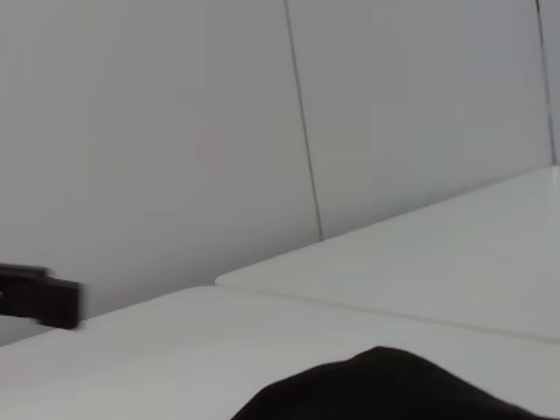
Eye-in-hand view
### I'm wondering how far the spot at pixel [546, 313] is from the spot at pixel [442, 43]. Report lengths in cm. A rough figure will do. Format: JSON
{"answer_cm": 57}

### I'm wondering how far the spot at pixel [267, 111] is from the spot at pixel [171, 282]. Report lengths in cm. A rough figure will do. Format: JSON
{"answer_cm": 22}

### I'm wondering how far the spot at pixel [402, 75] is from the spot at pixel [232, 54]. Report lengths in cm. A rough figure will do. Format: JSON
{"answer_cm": 24}

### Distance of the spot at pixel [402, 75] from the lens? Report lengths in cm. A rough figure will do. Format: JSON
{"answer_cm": 112}

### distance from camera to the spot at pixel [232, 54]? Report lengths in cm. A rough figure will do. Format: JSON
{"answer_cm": 99}

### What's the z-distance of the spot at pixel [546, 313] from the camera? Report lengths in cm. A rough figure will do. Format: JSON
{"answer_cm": 66}

